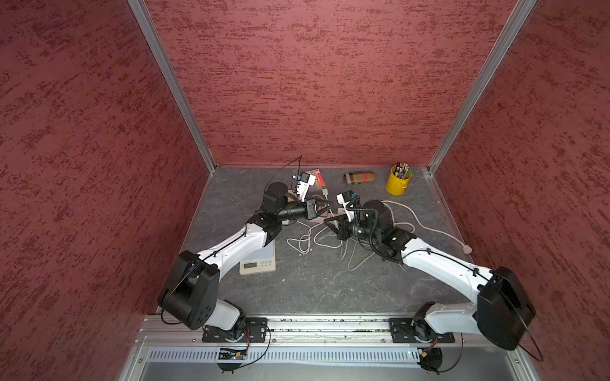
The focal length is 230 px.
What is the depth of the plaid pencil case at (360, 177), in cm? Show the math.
Edge pixels: (343, 177), (376, 177)
Actual size ≈ 16.7 cm
Apparent size = 376 - 343 = 33 px
Depth = focal length · actual size / apparent size = 230 · 16.7 / 33 = 116.4 cm
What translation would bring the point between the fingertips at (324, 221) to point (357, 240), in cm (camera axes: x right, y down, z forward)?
10.1, 5.1, -6.1
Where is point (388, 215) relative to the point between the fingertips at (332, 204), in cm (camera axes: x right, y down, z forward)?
13.8, 1.8, -13.9
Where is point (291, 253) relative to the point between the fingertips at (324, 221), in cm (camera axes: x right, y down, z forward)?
-12.4, 15.1, 14.5
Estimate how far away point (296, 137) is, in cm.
111.8
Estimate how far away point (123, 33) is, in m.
0.681
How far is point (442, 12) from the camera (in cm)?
73.3
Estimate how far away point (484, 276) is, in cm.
45.2
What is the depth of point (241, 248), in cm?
53.2
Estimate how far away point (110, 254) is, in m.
0.637
